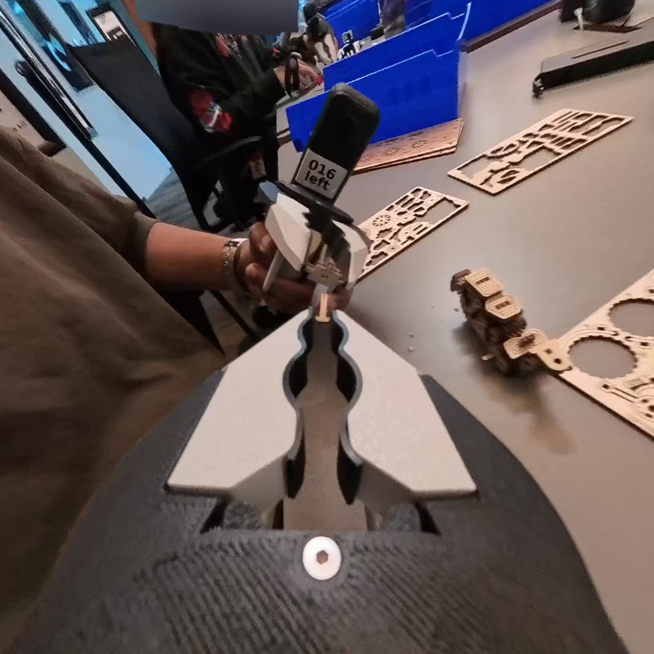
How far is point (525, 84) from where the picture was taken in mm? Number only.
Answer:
516
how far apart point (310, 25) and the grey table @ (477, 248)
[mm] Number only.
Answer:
1232
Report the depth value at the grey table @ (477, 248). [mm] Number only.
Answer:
314
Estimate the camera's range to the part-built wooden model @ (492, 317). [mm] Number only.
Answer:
210
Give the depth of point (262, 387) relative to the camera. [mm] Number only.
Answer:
88
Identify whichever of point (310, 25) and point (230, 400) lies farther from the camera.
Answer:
point (310, 25)
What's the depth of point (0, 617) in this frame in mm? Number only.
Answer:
146
